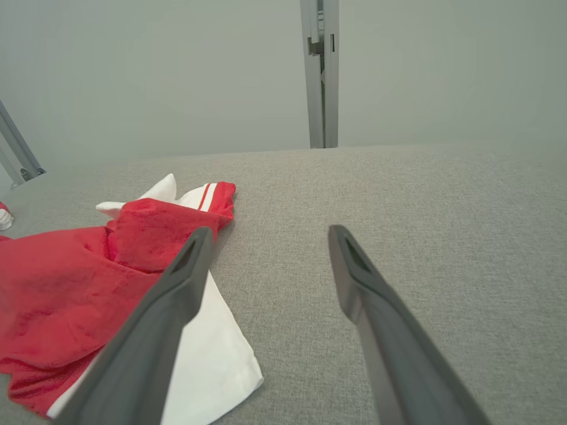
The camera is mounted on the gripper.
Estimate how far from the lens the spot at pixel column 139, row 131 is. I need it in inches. It's about 33.2 inches away.
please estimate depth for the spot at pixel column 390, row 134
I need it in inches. About 29.4 inches from the camera.
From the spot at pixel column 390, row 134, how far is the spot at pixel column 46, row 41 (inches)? Roughly 37.3 inches.
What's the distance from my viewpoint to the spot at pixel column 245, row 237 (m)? 0.304 meters from the camera.
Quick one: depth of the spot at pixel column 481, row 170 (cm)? Somewhere near 37.3 centimeters.
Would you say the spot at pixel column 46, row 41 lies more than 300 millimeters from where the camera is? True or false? True.
